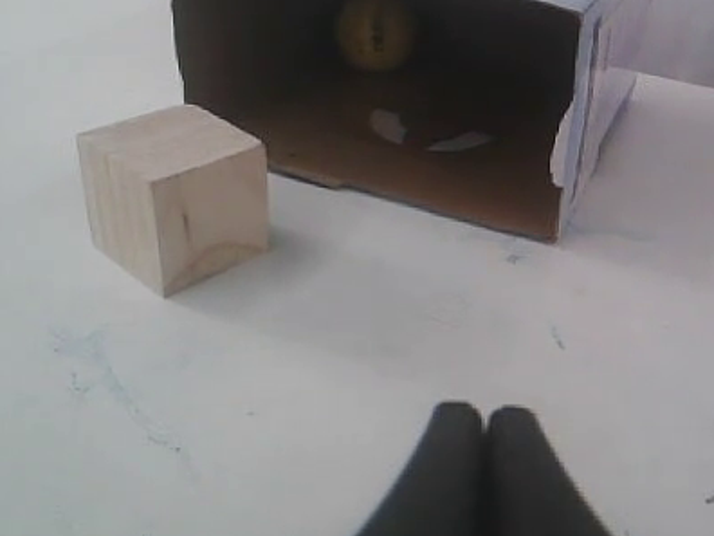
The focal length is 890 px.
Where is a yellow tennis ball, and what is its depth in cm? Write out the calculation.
Position in the image: (375, 31)
Edge pixels: (336, 32), (413, 32)
Apparent span = 413 − 336 = 77 px
Real span ≈ 5.5 cm
Depth = focal length × real span / apparent span = 890 × 5.5 / 77 = 63.6 cm
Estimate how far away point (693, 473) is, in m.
0.355
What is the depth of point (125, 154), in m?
0.401
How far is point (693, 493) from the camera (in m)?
0.346
